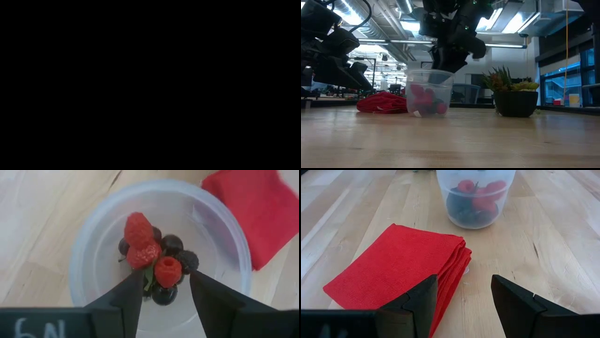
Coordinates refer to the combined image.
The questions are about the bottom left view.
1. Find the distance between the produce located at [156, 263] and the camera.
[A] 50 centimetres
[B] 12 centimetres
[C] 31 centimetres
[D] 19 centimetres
B
